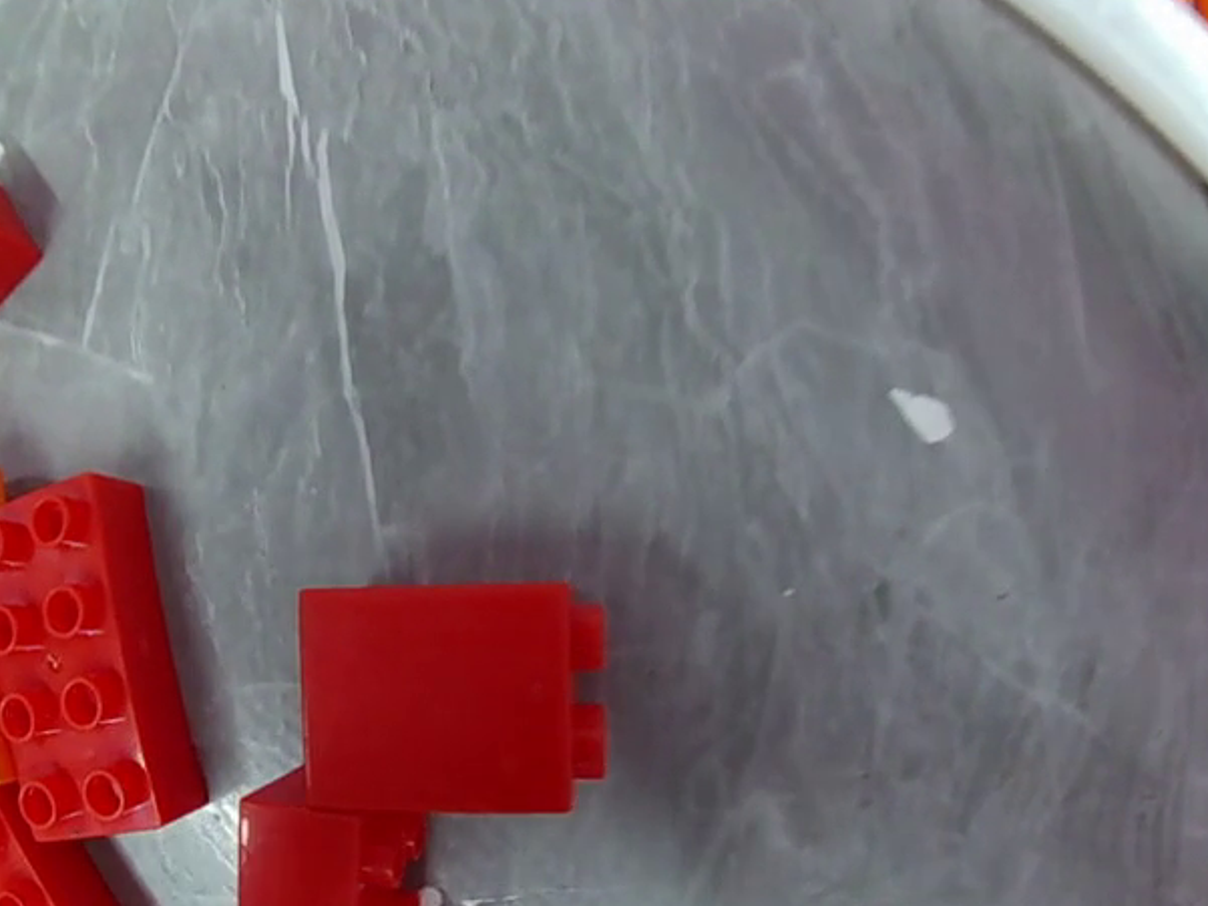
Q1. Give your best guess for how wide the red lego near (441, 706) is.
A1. 1.5 inches

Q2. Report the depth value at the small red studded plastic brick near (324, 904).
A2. 4.6 inches

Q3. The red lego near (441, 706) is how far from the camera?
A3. 4.5 inches

